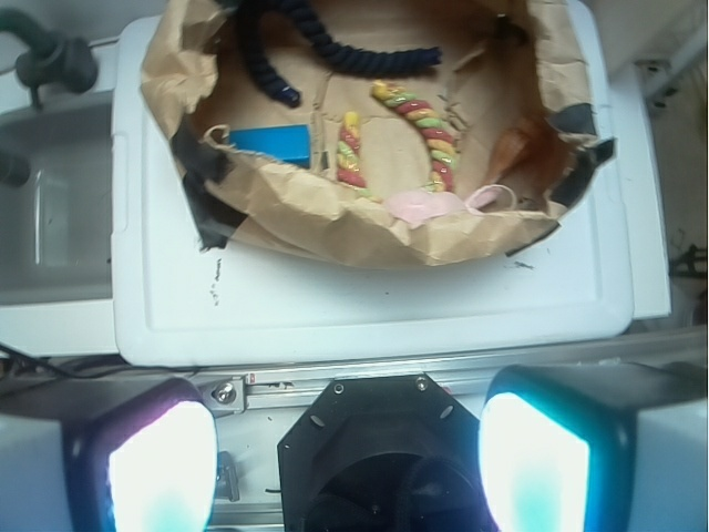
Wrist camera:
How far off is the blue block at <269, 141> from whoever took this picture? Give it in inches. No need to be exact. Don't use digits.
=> Eleven inches
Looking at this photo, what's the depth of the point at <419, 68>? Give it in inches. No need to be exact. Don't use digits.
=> Eleven inches
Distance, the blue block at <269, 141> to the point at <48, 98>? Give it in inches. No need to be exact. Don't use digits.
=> Nine inches
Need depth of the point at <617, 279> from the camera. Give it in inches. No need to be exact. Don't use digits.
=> Eleven inches
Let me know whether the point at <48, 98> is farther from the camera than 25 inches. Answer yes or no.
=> No
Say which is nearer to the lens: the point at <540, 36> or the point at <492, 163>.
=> The point at <540, 36>
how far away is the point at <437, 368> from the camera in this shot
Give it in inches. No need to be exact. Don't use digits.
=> Eleven inches
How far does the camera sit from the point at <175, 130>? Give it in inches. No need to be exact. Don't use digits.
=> Seven inches
